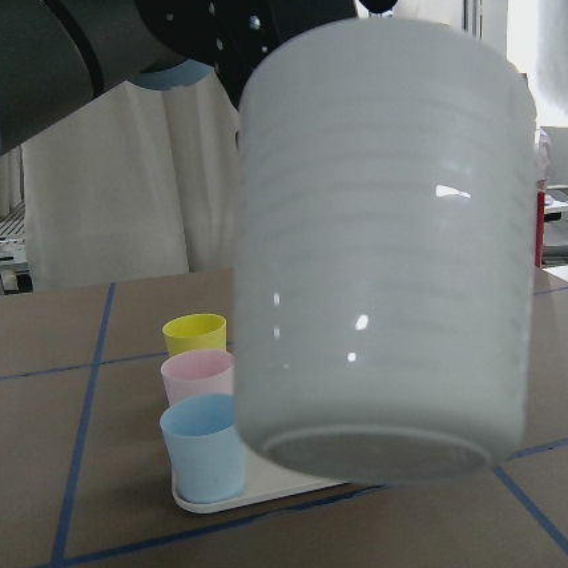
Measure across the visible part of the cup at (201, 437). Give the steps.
True size ≈ 9.9 cm
Edge pixels: (192, 396), (217, 501)
Apparent size = sqrt((217 - 192)^2 + (501 - 396)^2) = 108 px
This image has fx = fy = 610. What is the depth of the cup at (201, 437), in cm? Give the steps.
Distance = focal length * true size / apparent size = 610 * 9.9 / 108 = 55.9 cm
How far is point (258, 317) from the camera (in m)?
0.138
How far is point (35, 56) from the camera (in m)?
0.315
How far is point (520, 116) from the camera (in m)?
0.152
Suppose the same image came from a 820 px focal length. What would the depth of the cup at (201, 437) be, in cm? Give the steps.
Distance = focal length * true size / apparent size = 820 * 9.9 / 108 = 75.2 cm
